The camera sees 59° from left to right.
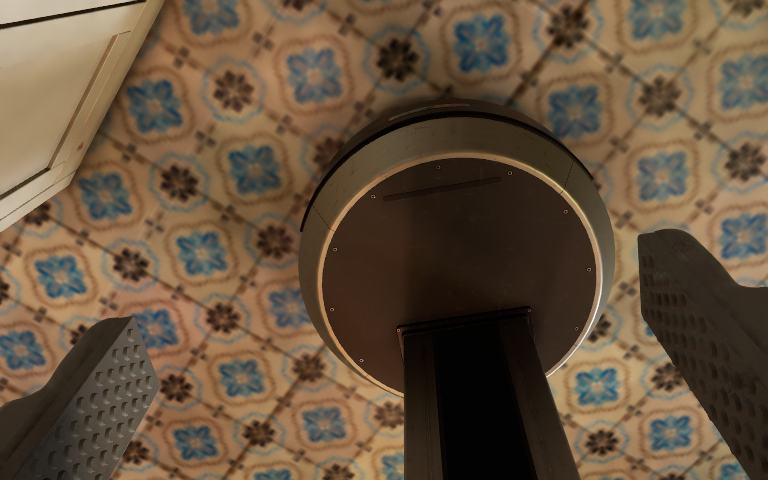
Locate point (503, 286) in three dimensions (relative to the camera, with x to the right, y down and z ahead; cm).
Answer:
(20.0, 7.8, 113.5)

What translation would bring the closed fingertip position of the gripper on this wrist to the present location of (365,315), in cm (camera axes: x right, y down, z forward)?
(-3.2, 11.3, 101.1)

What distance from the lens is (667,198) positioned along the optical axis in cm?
133.5

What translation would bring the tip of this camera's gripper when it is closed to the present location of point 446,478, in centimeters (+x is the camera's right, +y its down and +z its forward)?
(7.6, 27.3, 67.4)

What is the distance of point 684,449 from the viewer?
157.0 centimetres

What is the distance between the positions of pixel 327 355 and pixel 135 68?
0.704m

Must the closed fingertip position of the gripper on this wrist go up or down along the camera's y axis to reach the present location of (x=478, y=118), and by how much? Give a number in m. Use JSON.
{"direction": "up", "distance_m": 0.212}

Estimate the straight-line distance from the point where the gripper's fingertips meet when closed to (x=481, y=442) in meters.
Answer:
0.773

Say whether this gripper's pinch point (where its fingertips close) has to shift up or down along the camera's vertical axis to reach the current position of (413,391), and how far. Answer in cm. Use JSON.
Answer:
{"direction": "down", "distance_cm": 20.7}

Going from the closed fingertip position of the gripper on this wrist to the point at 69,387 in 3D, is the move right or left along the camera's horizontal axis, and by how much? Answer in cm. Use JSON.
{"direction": "left", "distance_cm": 5.9}

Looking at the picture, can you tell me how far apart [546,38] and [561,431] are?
70.7 centimetres

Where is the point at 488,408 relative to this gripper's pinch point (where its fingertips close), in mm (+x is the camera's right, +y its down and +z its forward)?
(144, 215, 783)

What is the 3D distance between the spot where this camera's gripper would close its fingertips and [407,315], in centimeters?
101.6

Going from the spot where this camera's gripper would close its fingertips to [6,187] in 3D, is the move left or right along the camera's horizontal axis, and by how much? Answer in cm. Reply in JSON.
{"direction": "left", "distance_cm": 58.1}

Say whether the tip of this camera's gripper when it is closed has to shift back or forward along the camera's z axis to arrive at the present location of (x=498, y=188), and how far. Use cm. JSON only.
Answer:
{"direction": "forward", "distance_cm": 91.7}

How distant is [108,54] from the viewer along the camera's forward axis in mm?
1098

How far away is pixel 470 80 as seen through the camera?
4.119 feet

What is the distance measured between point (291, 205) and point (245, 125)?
0.592ft

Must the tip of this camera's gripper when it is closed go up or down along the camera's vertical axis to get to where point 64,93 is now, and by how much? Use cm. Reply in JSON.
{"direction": "up", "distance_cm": 24.0}

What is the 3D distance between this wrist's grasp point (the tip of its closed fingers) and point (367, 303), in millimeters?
1006
